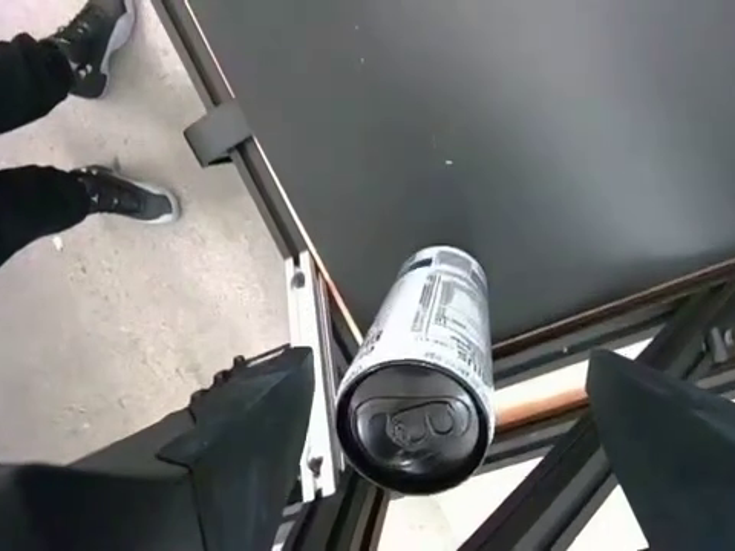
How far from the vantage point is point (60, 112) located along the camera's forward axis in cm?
129.8

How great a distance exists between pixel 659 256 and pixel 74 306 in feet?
5.048

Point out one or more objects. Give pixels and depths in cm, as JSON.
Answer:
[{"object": "sixth can", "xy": [424, 368], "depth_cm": 16.5}]

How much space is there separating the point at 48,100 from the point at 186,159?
0.974ft

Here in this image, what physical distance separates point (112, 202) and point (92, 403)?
2.226 feet

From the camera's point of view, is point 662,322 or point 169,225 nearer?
point 662,322

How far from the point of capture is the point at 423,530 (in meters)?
0.357

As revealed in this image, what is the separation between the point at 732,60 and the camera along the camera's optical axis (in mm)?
246

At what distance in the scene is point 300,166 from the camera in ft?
1.028

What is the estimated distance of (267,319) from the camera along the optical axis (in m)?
1.328

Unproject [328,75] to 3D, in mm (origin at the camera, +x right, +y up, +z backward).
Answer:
(-22, 118, -295)

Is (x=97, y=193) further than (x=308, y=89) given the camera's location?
Yes

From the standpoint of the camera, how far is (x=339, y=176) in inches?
12.20

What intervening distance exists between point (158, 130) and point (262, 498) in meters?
1.329

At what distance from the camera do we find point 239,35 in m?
0.300

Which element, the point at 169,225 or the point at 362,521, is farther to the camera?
the point at 169,225

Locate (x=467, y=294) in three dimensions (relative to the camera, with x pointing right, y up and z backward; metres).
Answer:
(0.048, -0.009, -0.235)

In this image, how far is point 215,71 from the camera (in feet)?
1.016
